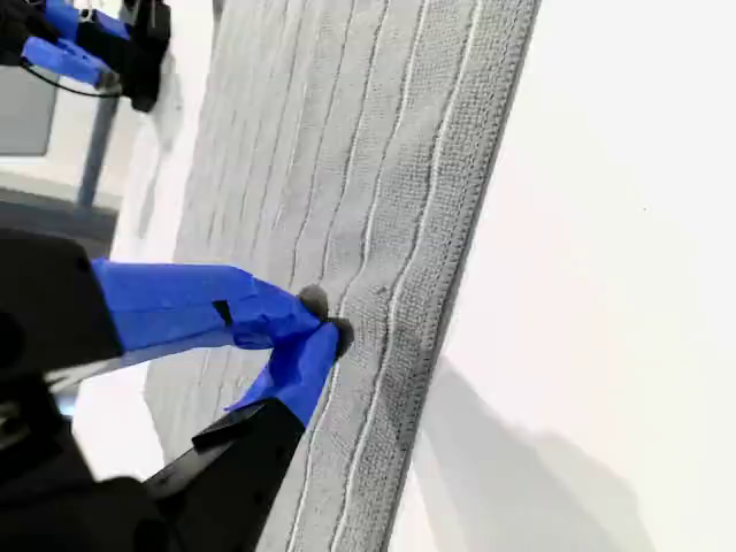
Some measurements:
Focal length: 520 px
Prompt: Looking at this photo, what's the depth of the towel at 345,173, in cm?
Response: The towel at 345,173 sits about 18.5 centimetres away.

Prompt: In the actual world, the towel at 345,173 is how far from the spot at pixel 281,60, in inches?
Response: It's about 3.9 inches.

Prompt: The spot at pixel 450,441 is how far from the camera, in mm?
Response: I'd say 130 millimetres.

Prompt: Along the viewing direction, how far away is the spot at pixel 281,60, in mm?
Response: Maybe 250 millimetres.

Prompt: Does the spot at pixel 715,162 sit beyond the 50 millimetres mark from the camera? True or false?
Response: True

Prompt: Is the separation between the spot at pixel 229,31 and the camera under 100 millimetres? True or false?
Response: False

